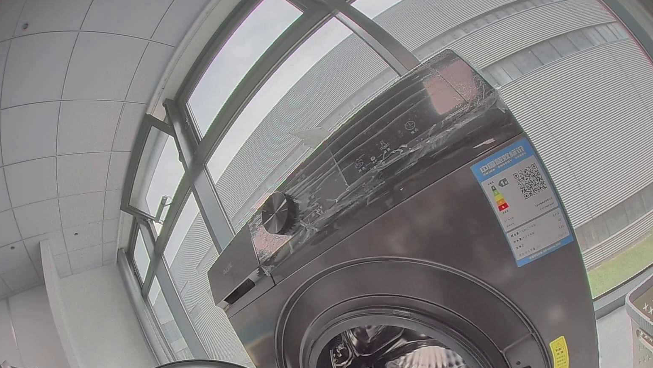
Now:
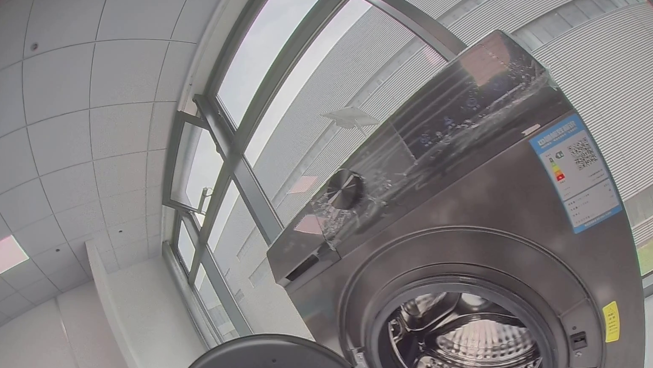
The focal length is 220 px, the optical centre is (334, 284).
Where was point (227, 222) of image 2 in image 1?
[187, 234]
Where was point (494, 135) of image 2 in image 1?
[431, 161]
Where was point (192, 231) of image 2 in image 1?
[148, 240]
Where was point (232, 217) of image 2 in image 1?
[192, 229]
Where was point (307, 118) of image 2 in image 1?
[271, 134]
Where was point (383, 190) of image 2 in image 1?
[315, 216]
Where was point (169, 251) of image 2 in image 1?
[124, 259]
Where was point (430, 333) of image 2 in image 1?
[380, 358]
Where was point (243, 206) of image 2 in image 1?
[201, 219]
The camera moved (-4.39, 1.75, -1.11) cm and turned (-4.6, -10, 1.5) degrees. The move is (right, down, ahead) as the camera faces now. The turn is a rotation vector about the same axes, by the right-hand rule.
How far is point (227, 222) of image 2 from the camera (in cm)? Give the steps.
Same point in image 1: (187, 234)
Lens distortion: too large to triangulate
Depth by eye ≈ 206.1 cm
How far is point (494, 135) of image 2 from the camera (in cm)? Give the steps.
Same point in image 1: (431, 161)
Lens distortion: too large to triangulate
Depth by eye ≈ 17.1 cm
